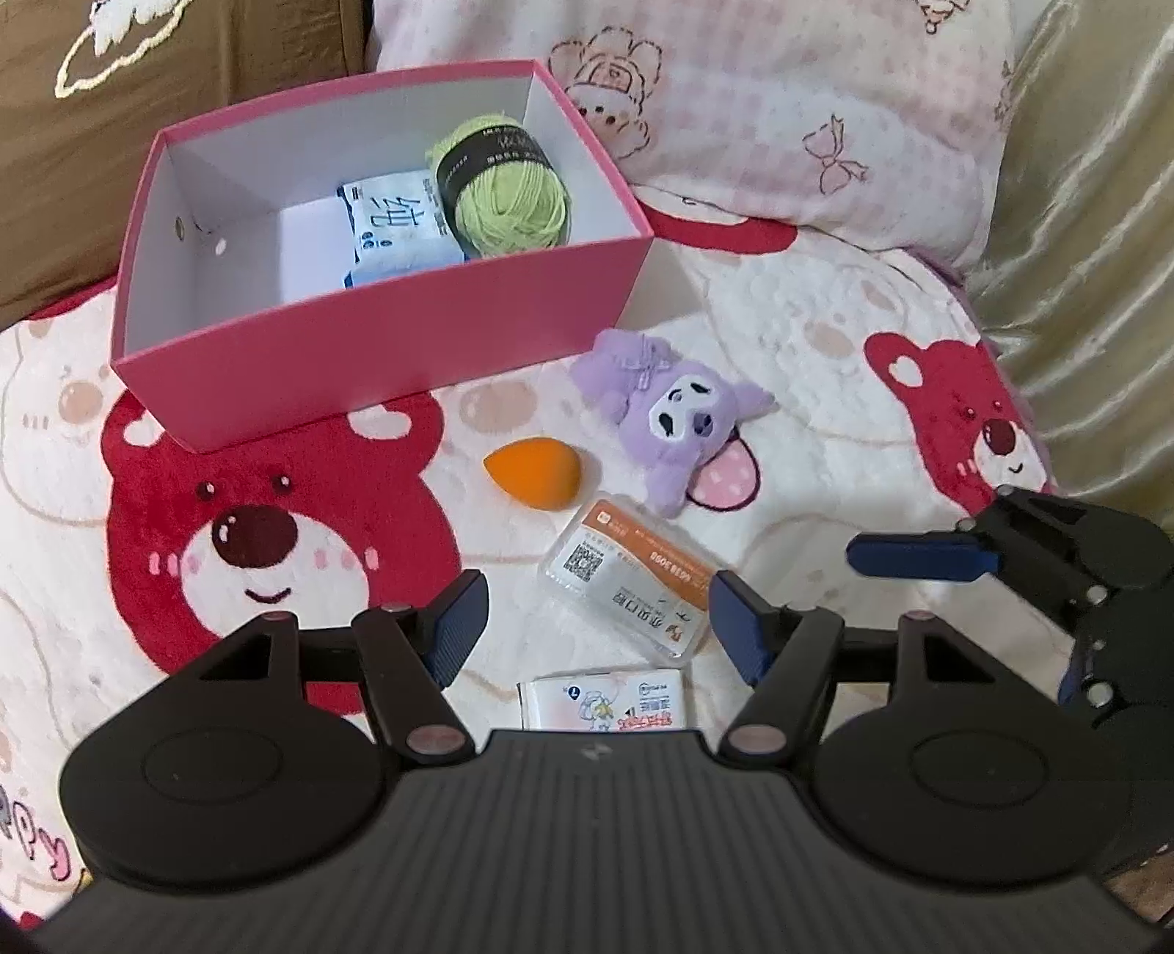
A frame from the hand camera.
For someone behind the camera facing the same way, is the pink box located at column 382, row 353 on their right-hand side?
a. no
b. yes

a

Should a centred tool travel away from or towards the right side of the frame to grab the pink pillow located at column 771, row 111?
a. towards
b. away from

a

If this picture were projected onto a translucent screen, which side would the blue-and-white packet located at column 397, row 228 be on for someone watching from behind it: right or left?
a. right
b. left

a

